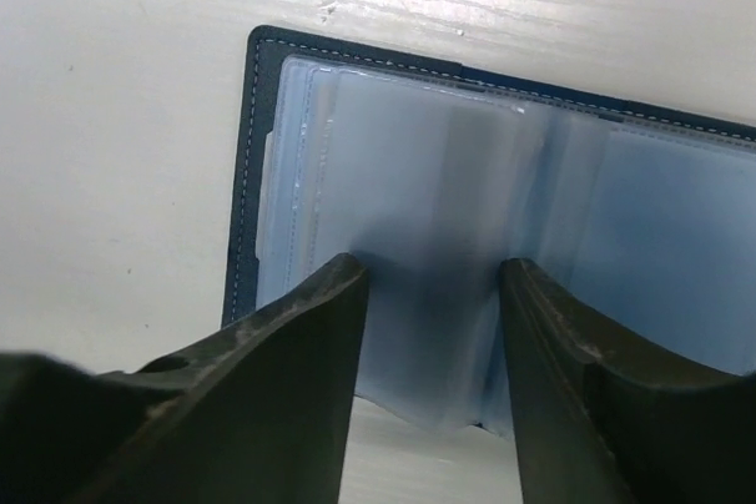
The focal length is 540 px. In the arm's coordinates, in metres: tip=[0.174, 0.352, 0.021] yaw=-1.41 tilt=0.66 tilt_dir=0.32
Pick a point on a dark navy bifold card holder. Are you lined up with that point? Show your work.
Dark navy bifold card holder: at (439, 167)
Spot straight below the gripper: (432, 268)
Gap right in the picture: about 0.002 m
Gap up in the picture: about 0.029 m
Picture right, in the arm's axes = (cos(yaw), sin(yaw)) = (cos(-1.41), sin(-1.41)) = (0.160, -0.987)
Picture up, in the arm's axes = (-sin(yaw), cos(yaw)) = (0.987, 0.160)
Move = gap right * picture right + gap up * picture up = 0.002 * (0.160, -0.987) + 0.029 * (0.987, 0.160) = (0.029, 0.003) m
New position = tip + move = (0.174, 0.352) + (0.029, 0.003) = (0.203, 0.355) m
Length of the move = sqrt(0.029^2 + 0.003^2) = 0.029 m
Lined up (within 0.02 m)? 0.029 >= 0.02, so no
